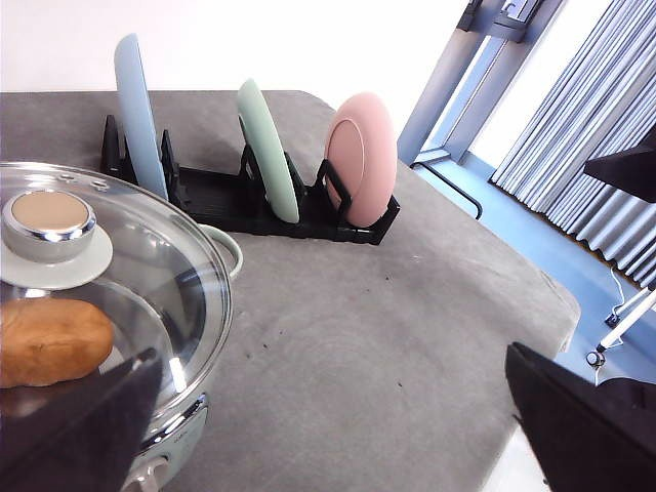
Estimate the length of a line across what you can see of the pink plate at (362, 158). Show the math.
Actual size ≈ 19.2 cm
Edge pixels: (360, 93), (360, 227)
Size in the image = 227 - 93 = 134 px
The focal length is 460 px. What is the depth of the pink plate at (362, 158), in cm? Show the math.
Distance from the camera = focal length * actual size / size in the image = 460 * 19.2 / 134 = 65.9 cm
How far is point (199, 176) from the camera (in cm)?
68.5
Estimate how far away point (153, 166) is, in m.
0.494
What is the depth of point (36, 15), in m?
0.625
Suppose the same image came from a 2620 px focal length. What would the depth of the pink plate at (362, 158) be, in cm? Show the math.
Distance from the camera = focal length * actual size / size in the image = 2620 * 19.2 / 134 = 375.4 cm
